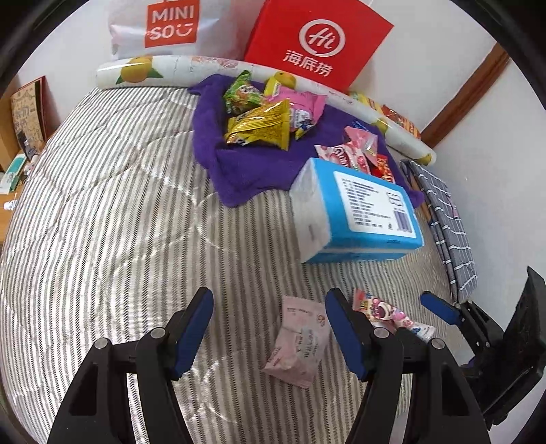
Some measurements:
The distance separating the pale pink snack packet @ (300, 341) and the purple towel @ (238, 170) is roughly 160 mm.
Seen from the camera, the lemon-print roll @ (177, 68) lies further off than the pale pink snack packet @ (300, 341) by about 69 mm.
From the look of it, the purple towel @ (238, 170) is 185 mm from the camera.
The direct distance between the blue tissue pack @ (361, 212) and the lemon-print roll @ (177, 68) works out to 336 mm.
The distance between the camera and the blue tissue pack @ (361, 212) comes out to 178 mm.
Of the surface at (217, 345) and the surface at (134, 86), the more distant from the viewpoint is the surface at (134, 86).
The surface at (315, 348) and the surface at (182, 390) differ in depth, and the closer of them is the surface at (182, 390).
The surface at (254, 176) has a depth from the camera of 195 mm.
